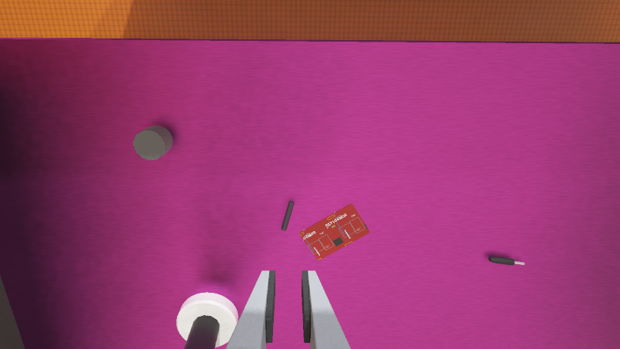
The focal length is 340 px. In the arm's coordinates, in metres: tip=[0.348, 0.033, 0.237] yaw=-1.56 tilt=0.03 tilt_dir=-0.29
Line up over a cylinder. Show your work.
Cylinder: at (153, 142)
Going straight down, the gripper lands at: (286, 131)
Offset right in the image: about -0.157 m
Offset up in the image: about -0.008 m
Image right, in the arm's axes = (cos(yaw), sin(yaw)) = (cos(-1.56), sin(-1.56)) = (0.011, -1.000)
Image up, in the arm's axes = (-sin(yaw), cos(yaw)) = (1.000, 0.011)
Move = offset right * image right + offset up * image up = -0.157 * (0.011, -1.000) + (-0.008) * (1.000, 0.011) = (-0.010, 0.157) m
Goal = tip + move = (0.348, 0.033) + (-0.010, 0.157) = (0.338, 0.190) m
Distance to move = sqrt((-0.010)^2 + 0.157^2) = 0.157 m
Lined up before the move (within 0.02 m)? 0.157 >= 0.02, so no
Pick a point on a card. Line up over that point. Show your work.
Card: at (335, 232)
Going straight down, the gripper lands at: (286, 131)
Offset right in the image: about 0.067 m
Offset up in the image: about -0.144 m
Image right, in the arm's axes = (cos(yaw), sin(yaw)) = (cos(-1.56), sin(-1.56)) = (0.011, -1.000)
Image up, in the arm's axes = (-sin(yaw), cos(yaw)) = (1.000, 0.011)
Move = offset right * image right + offset up * image up = 0.067 * (0.011, -1.000) + (-0.144) * (1.000, 0.011) = (-0.143, -0.069) m
Goal = tip + move = (0.348, 0.033) + (-0.143, -0.069) = (0.205, -0.036) m
Distance to move = sqrt((-0.143)^2 + (-0.069)^2) = 0.159 m
Lined up before the move (within 0.02 m)? 0.159 >= 0.02, so no
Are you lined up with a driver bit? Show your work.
Driver bit: at (287, 215)
Going straight down, the gripper lands at: (286, 131)
Offset right in the image: about 0.000 m
Offset up in the image: about -0.114 m
Image right, in the arm's axes = (cos(yaw), sin(yaw)) = (cos(-1.56), sin(-1.56)) = (0.011, -1.000)
Image up, in the arm's axes = (-sin(yaw), cos(yaw)) = (1.000, 0.011)
Move = offset right * image right + offset up * image up = 0.000 * (0.011, -1.000) + (-0.114) * (1.000, 0.011) = (-0.114, -0.001) m
Goal = tip + move = (0.348, 0.033) + (-0.114, -0.001) = (0.234, 0.032) m
Distance to move = sqrt((-0.114)^2 + (-0.001)^2) = 0.114 m
Lined up (within 0.02 m)? 0.114 >= 0.02, so no
